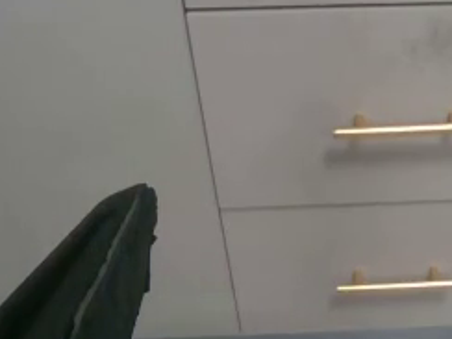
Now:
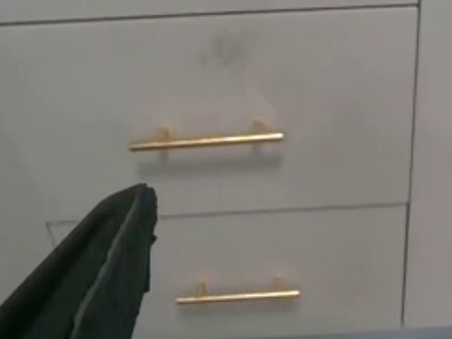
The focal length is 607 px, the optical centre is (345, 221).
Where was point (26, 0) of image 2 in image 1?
out of view
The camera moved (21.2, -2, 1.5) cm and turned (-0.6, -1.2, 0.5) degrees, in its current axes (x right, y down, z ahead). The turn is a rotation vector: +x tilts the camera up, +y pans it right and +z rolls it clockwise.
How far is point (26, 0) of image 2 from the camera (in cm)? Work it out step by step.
In image 1: out of view, so can't triangulate
Depth ≈ 54.3 cm
